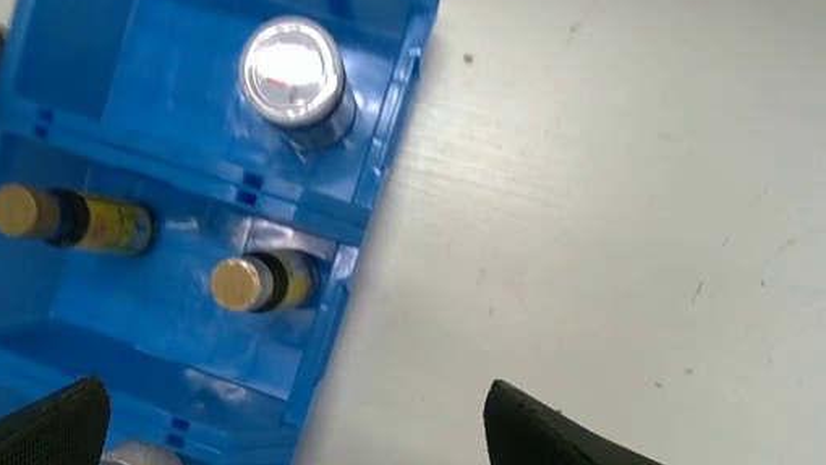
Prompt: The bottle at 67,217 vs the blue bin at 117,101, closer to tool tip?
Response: The bottle

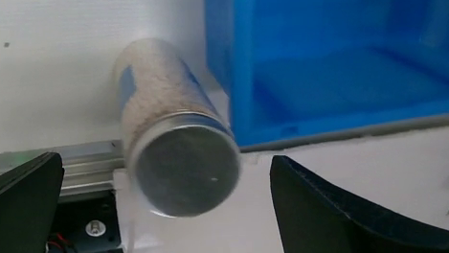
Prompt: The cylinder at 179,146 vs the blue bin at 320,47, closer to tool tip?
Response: The cylinder

